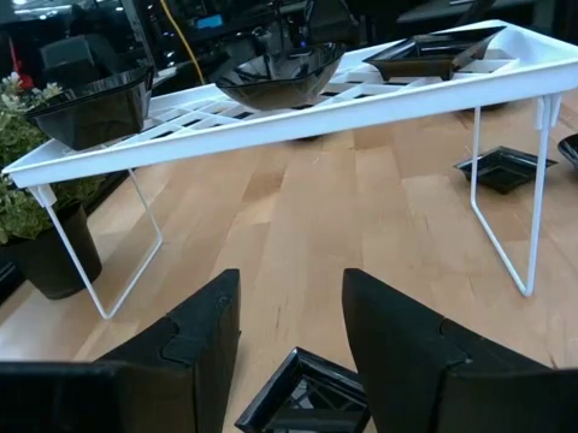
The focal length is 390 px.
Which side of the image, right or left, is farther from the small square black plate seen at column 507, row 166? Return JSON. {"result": "left"}
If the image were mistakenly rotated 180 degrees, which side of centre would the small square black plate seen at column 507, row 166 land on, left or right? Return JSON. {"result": "left"}
